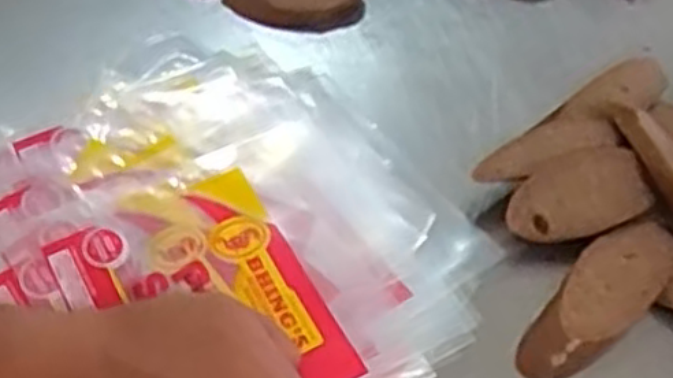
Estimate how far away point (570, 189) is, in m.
0.454
